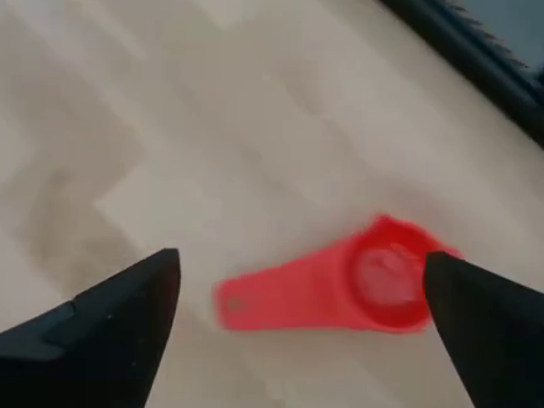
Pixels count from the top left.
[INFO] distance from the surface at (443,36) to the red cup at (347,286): 19.6 cm.
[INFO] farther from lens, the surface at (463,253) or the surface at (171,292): The surface at (463,253).
